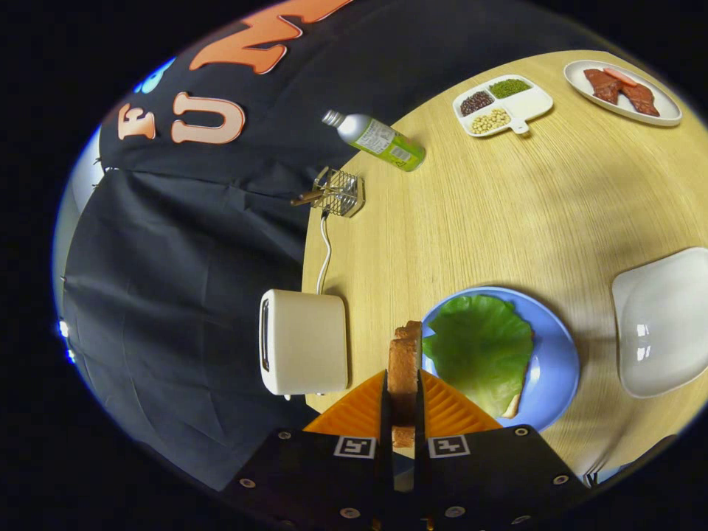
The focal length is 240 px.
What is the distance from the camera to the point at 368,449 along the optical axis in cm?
5.8

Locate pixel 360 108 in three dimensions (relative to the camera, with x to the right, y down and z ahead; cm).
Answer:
(-1.2, -51.6, 55.5)

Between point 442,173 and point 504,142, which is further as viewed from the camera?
point 442,173

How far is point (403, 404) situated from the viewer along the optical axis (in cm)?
10.4

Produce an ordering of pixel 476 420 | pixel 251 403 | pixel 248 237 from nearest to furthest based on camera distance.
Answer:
1. pixel 476 420
2. pixel 251 403
3. pixel 248 237

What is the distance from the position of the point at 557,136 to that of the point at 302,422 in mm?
1191

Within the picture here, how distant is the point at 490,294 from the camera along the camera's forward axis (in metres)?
0.215

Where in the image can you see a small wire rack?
(339, 193)

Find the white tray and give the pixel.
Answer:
[670, 321]

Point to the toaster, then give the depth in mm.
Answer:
(304, 341), 405 mm

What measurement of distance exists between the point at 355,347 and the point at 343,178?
0.421 metres

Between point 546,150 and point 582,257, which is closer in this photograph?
point 582,257

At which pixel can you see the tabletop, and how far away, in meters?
(515, 214), 0.224 meters

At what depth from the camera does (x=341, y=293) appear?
532 millimetres

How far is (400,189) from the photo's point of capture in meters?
0.422

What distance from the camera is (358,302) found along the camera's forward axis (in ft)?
1.526

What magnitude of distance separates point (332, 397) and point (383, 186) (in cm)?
56.0

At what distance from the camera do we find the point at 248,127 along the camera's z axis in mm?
640

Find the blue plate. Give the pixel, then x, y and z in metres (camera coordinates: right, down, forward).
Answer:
(552,369), at (0.174, 0.110, 0.145)

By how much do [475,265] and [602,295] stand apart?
6.13 inches

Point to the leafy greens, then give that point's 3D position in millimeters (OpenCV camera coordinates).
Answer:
(481, 350), at (126, 100, 205)

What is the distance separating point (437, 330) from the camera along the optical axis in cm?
25.4

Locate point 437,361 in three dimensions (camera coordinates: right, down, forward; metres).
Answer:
(0.090, 0.125, 0.240)
